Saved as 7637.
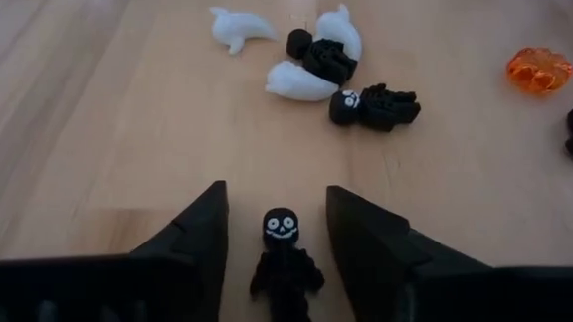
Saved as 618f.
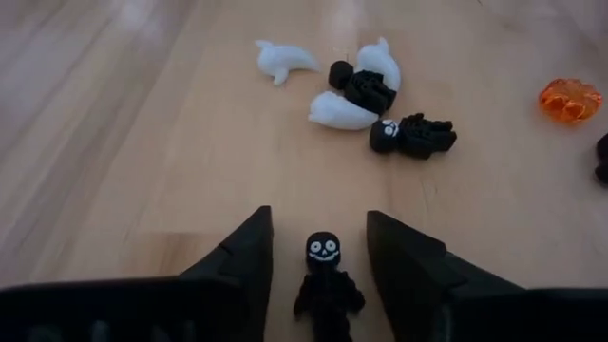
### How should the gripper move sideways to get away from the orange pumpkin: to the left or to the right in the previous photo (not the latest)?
Left.

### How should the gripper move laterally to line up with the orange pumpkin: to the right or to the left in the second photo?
Right.

